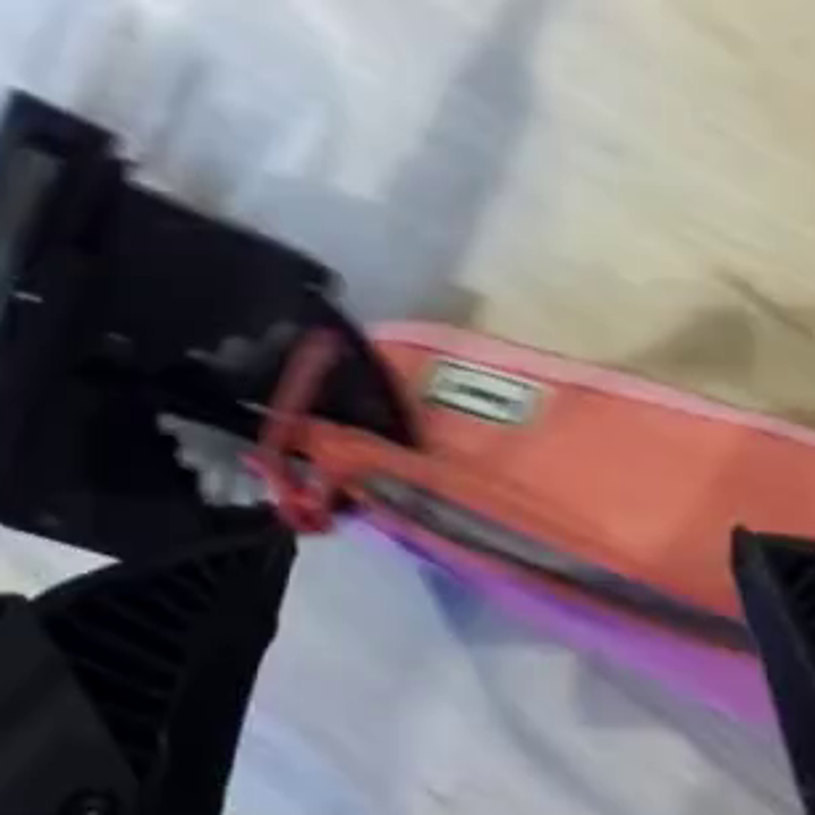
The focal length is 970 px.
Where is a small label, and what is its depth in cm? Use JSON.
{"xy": [471, 388], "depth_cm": 28.8}
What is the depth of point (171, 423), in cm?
24.5
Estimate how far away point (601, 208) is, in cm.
32.7
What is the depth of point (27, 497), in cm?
23.0
